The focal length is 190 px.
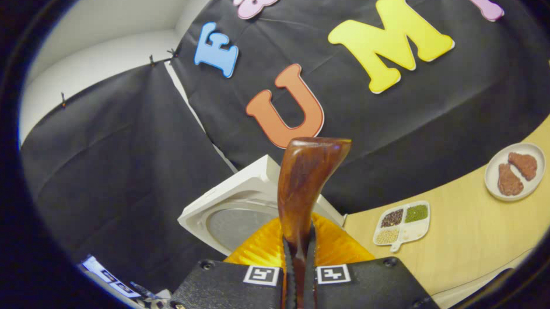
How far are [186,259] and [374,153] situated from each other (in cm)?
101.8

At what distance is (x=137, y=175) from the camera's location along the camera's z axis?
0.835 metres

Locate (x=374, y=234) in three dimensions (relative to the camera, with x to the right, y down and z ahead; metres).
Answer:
(0.271, 0.266, 0.431)

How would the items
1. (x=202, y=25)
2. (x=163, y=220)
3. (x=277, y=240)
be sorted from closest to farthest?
(x=277, y=240) → (x=202, y=25) → (x=163, y=220)

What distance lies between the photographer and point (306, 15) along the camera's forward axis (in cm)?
47.4

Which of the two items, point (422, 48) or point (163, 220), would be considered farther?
point (163, 220)

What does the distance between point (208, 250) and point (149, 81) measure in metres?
1.096

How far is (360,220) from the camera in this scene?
0.554m

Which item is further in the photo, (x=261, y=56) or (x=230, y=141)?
(x=230, y=141)

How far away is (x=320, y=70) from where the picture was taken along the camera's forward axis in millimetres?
538

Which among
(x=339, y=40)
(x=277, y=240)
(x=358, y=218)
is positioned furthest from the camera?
(x=358, y=218)

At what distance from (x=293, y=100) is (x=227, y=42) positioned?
0.426 metres

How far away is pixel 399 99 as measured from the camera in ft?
1.495

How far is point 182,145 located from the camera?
89.7 centimetres

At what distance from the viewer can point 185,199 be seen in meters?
0.931

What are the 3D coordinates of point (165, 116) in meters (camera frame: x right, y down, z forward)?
(-0.603, -0.219, 0.880)

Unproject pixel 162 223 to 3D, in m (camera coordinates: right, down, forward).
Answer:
(-0.597, 0.414, 0.790)

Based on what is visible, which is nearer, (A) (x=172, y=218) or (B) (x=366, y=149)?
(B) (x=366, y=149)

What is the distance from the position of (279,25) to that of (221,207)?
684 millimetres

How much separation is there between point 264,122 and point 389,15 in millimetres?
633

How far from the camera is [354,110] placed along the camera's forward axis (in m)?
0.536

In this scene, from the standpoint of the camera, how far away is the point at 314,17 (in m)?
0.468

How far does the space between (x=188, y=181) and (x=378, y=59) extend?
107.6 centimetres
